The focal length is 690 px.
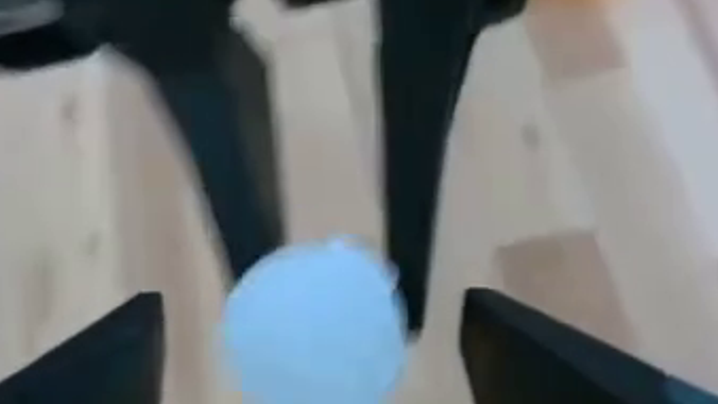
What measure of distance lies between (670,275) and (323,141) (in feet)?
0.534

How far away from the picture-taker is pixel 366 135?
13.46 inches

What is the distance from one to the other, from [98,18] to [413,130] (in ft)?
0.198

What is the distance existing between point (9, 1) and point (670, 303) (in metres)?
0.281

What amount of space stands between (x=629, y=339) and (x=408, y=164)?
223mm

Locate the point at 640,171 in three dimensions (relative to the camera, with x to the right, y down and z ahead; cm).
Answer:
(12.6, -1.4, 33.6)

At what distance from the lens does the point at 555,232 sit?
1.062ft

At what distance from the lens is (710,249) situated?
0.322m

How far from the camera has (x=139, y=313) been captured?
9.2cm

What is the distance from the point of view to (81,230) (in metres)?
0.320

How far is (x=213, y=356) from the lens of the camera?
29.9 centimetres

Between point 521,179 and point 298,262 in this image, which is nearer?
point 298,262

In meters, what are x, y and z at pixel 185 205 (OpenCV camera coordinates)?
(-0.084, 0.001, 0.325)

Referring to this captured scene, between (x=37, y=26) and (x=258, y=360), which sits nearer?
(x=258, y=360)

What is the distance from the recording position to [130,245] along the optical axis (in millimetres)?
317

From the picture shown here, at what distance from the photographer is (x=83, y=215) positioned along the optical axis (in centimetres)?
32.2

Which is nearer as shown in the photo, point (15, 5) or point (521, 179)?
point (15, 5)

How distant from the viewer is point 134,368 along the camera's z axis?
83 mm

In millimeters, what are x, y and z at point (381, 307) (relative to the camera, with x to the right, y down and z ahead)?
(3, 15, 97)

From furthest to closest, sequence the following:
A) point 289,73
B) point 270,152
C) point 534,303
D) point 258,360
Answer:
point 289,73 → point 534,303 → point 270,152 → point 258,360

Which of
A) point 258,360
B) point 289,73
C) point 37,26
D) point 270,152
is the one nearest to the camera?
point 258,360

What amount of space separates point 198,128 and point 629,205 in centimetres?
25.4

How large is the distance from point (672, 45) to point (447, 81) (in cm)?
28.3
